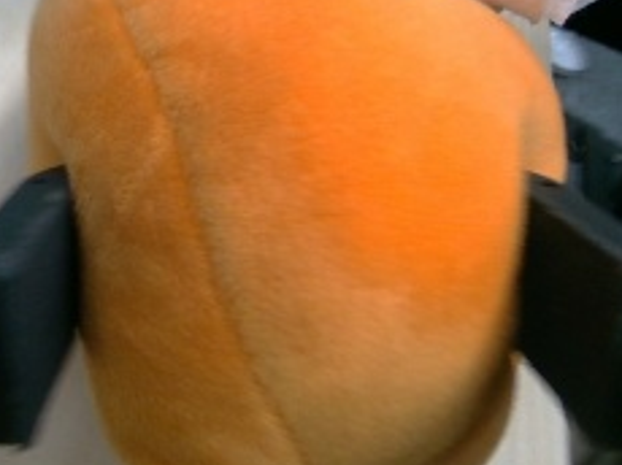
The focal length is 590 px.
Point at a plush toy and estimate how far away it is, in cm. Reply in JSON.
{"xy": [296, 187], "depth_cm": 7.0}
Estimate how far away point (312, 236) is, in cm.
6.9
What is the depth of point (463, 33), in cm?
8.4
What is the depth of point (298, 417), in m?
0.067
